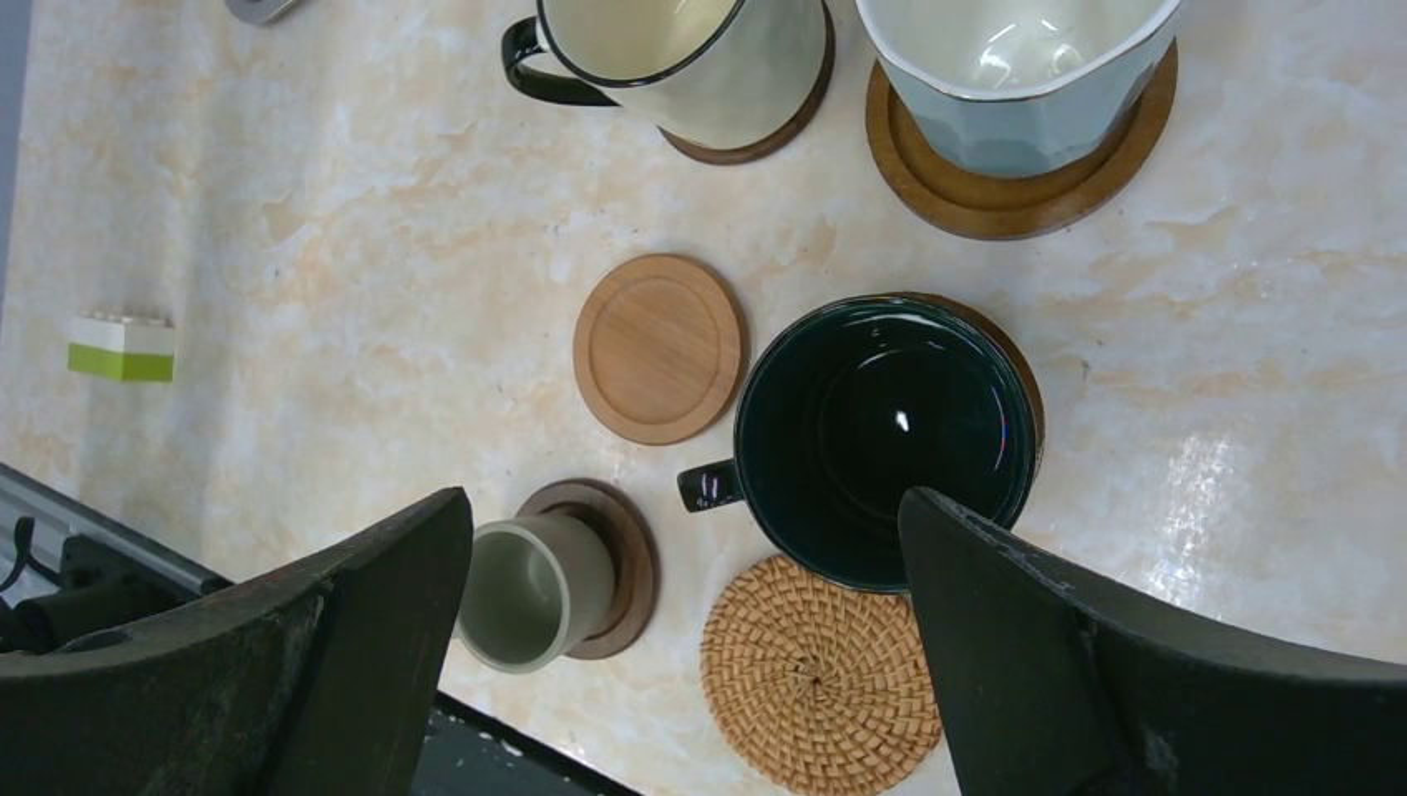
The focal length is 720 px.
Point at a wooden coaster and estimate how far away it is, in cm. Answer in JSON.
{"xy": [657, 347], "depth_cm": 33.9}
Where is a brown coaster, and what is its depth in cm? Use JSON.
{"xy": [989, 208], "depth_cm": 27.7}
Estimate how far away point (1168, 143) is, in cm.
26.0
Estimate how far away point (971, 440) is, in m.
0.275
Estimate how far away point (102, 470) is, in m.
0.538
